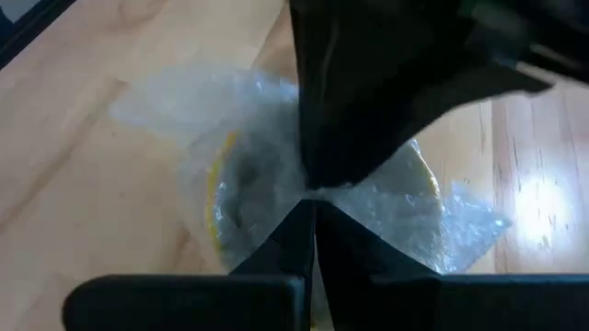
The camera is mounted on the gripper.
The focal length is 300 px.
Input: I need to know which of pixel (505, 78) and pixel (129, 303) is farther from the camera. Tell me briefly.
Output: pixel (505, 78)
Input: Camera-to-pixel (383, 183) range (millimetres)? Tell me briefly.
Output: I'd estimate 122 millimetres.
Input: Estimate the distance between the camera and pixel (362, 87). Measure in millimetres. Tell me briefly.
Output: Pixel (362, 87) sits about 74 millimetres away.
Input: Give me the direct distance from pixel (129, 303) to pixel (496, 88). Measure in millimetres. Tell me briefly.
Output: approx 80 millimetres
Input: Looking at this photo, what's the depth of pixel (496, 88) (millimetres)? Tell me briefly.
Output: I'd say 67 millimetres.
Input: Looking at this photo, is pixel (459, 296) farther from the camera than pixel (1, 120)?
Output: No.
Input: Estimate the true distance between pixel (1, 120) and pixel (383, 183). Measure in millimetres. Tell me briefly.
Output: The distance is about 193 millimetres.
